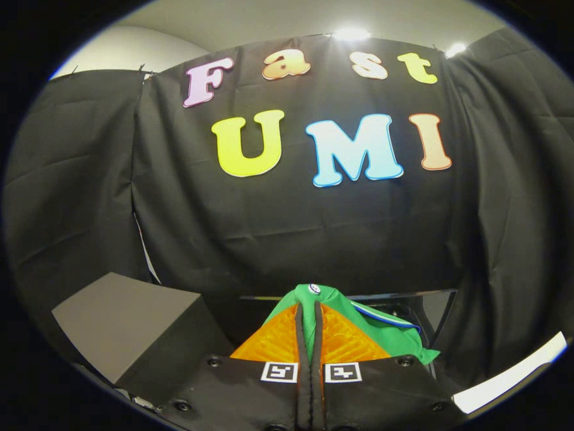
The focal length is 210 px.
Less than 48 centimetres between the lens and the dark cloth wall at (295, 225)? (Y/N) N
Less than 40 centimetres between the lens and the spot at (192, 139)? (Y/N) N
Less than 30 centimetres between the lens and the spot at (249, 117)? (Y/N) N
